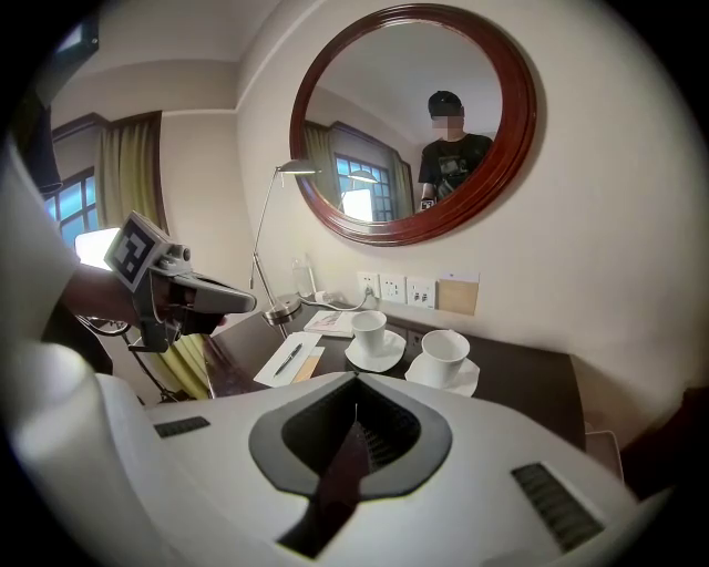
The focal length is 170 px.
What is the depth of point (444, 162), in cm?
29.2
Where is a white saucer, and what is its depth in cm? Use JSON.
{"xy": [394, 343], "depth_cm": 41.6}
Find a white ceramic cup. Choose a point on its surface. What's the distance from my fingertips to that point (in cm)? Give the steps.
Where the fingertips would meet: at (346, 365), depth ~ 10.7 cm
White ceramic cup: at (368, 323), depth ~ 41.0 cm
Forward = object depth - fingertip depth = 41.0 - 10.7 = 30.3 cm
Right of the fingertips ~ 3.7 cm
Down from the fingertips ~ 3.9 cm
Straight-line distance = sqrt(forward**2 + right**2 + down**2) = sqrt(30.3**2 + 3.7**2 + 3.9**2) = 30.8 cm
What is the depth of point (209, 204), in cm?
86.2
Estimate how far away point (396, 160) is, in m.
0.358
